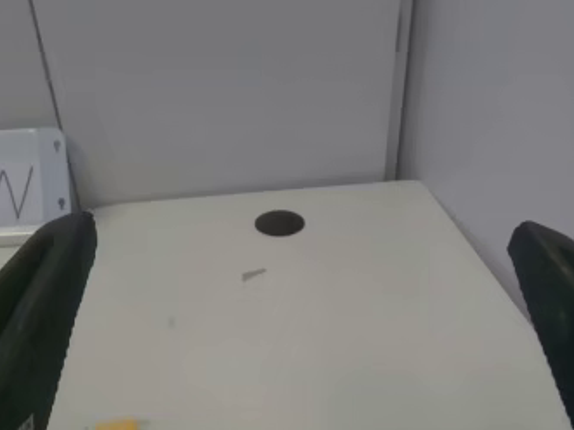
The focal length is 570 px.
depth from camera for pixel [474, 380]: 17.9 inches.
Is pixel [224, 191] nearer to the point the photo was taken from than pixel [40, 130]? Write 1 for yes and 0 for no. 0
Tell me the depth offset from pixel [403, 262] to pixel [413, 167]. 6.9 inches.
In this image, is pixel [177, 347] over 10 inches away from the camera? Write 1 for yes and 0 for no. 1
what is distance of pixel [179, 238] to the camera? 25.3 inches.
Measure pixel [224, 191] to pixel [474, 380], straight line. 15.7 inches.
